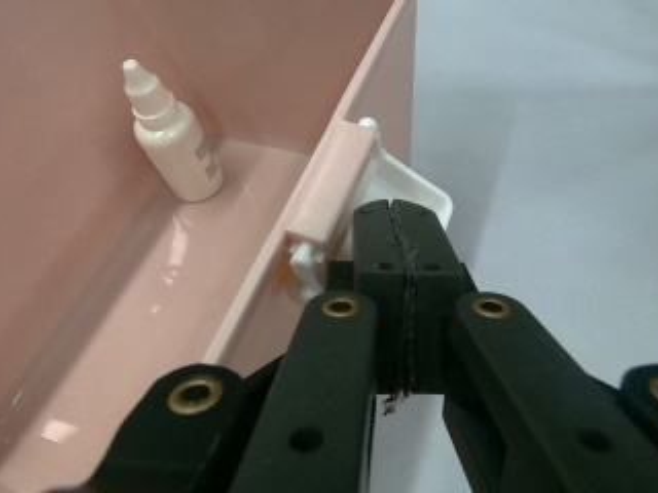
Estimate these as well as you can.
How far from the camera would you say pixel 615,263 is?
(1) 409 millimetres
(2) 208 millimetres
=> 2
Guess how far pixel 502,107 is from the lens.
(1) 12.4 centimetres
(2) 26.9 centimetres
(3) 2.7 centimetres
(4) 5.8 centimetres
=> 2
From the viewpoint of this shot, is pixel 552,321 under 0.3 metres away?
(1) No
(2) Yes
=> 2
